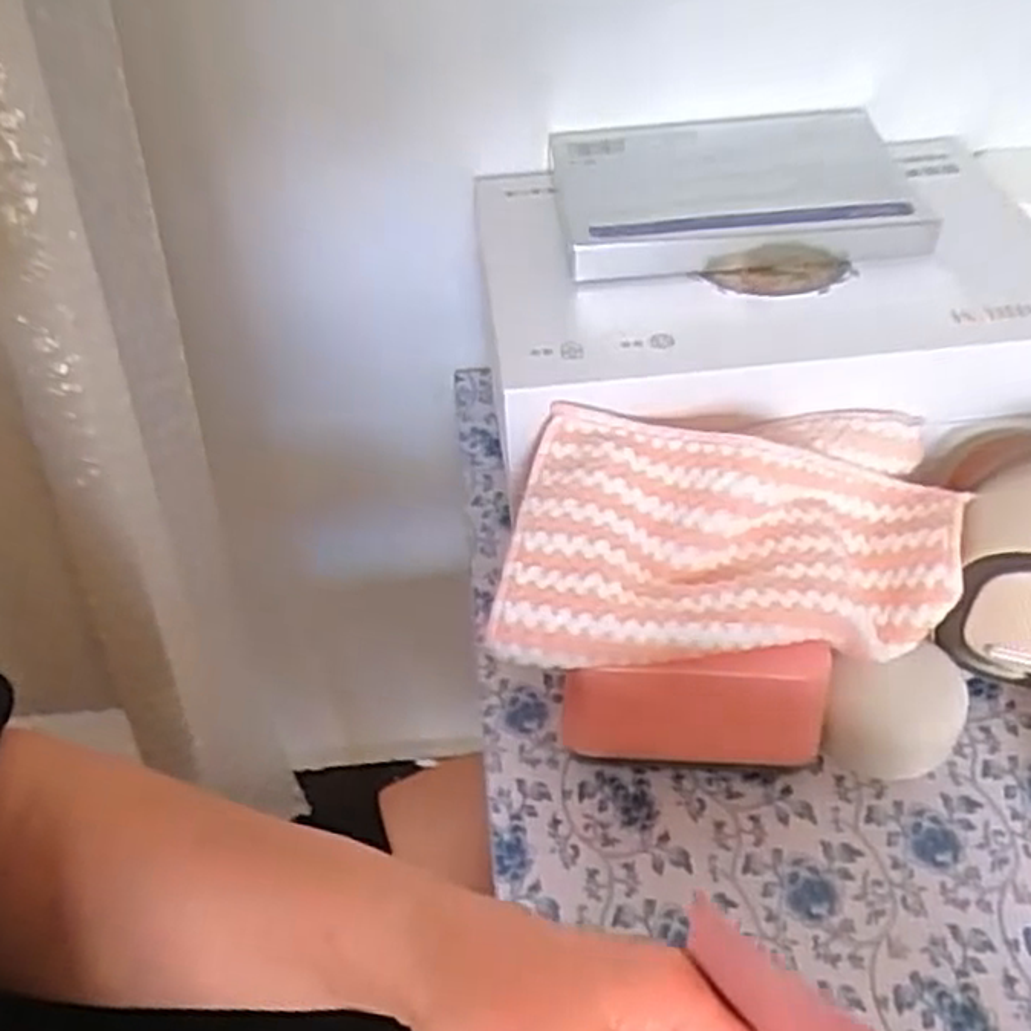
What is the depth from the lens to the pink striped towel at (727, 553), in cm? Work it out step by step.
Opposite edges: (505, 553), (962, 568)
Actual span parallel to the image plane ≈ 20.2 cm
Span in pixels = √((962 − 505)² + (568 − 553)²) = 457 px
Focal length ≈ 1020 px
Distance from the camera = focal length × actual span / span in pixels = 1020 × 20.2 / 457 = 45.1 cm
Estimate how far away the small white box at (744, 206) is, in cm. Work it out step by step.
Opposite edges: (558, 219), (913, 189)
Actual span parallel to the image plane ≈ 18.8 cm
Span in pixels = √((913 − 558)² + (219 − 189)²) = 356 px
Distance from the camera = focal length × actual span / span in pixels = 1020 × 18.8 / 356 = 53.9 cm
